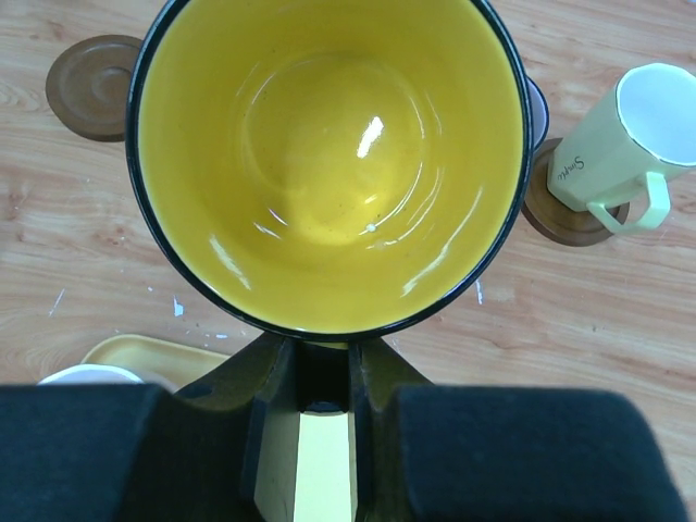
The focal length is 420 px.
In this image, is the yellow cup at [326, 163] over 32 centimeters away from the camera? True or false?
false
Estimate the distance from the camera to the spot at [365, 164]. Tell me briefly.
About 13.0 centimeters from the camera.
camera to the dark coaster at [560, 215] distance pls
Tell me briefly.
I'd estimate 38.7 centimeters.
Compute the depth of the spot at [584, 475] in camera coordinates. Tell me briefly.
Somewhere near 2.9 centimeters.
